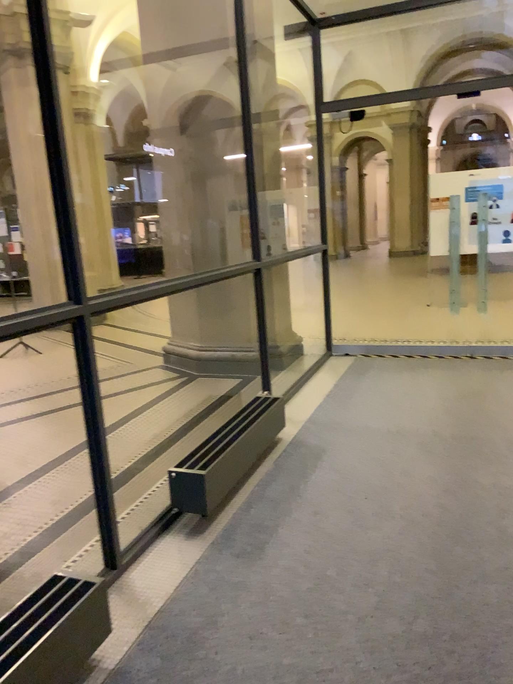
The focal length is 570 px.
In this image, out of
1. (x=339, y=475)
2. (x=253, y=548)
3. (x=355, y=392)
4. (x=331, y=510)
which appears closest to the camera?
(x=253, y=548)

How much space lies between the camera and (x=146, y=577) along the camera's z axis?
2.31m

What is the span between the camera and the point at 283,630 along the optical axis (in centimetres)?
195

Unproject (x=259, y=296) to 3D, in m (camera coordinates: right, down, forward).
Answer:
(0.03, -0.27, 4.00)

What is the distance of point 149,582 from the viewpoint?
2.28 meters

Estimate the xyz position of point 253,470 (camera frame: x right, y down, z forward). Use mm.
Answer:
(-9, 773, 3229)

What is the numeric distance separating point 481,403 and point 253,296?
179cm

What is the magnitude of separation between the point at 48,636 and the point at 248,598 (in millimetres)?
758

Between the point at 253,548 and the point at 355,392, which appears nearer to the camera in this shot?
the point at 253,548

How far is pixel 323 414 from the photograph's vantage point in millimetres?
4039

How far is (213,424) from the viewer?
317 centimetres

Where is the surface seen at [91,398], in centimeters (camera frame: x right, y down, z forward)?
(-64, 25, 220)

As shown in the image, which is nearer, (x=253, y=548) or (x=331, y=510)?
(x=253, y=548)

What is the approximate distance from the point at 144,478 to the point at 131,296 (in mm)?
1305

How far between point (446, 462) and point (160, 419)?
6.79 feet

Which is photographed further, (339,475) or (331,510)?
(339,475)

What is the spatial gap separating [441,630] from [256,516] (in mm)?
1038

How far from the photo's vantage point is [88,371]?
2191 millimetres

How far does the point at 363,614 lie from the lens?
2.01 meters

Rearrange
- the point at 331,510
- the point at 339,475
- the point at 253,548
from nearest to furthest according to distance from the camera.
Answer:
the point at 253,548 < the point at 331,510 < the point at 339,475

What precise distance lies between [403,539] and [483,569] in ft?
1.15

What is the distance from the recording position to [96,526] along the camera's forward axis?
2.49 meters

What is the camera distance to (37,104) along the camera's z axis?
1998 millimetres
